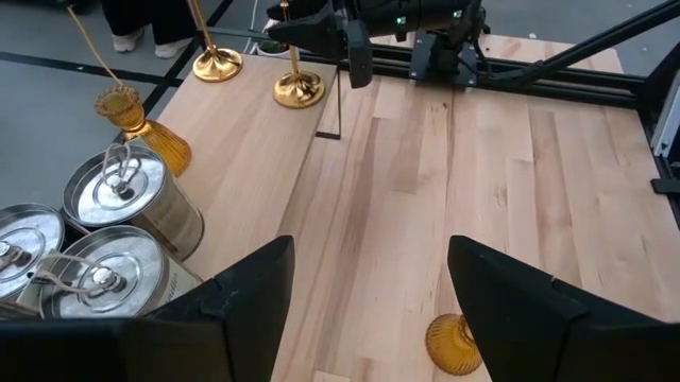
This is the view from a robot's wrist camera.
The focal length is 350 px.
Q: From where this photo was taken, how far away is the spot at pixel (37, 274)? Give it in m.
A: 0.204 metres
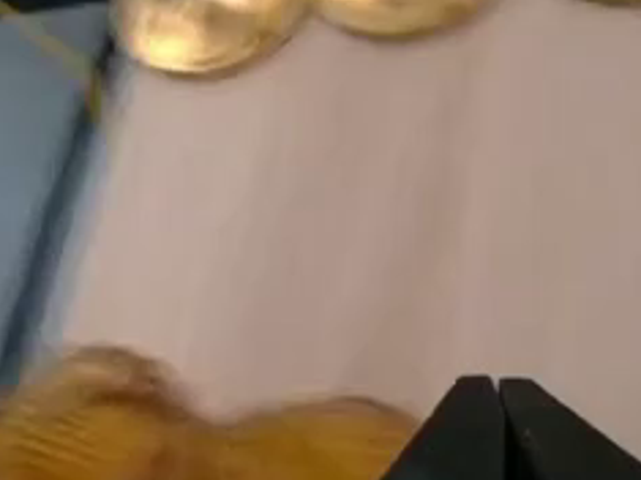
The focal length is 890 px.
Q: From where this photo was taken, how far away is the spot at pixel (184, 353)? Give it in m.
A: 0.241 metres
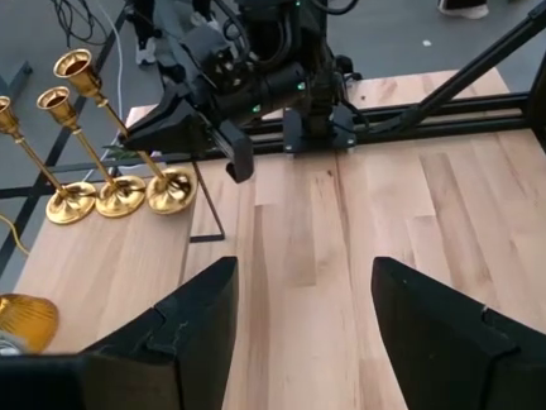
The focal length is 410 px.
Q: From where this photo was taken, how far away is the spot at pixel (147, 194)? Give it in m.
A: 0.519 metres
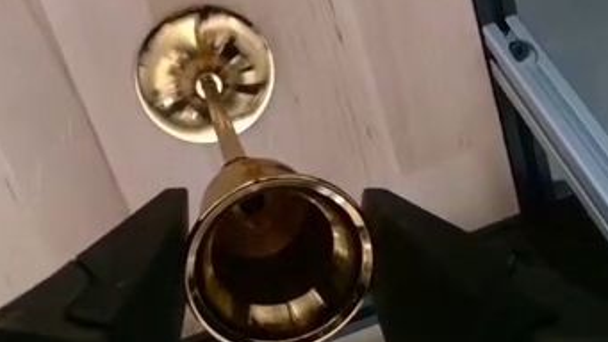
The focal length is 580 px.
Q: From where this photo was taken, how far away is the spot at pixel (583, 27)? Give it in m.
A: 1.151 metres
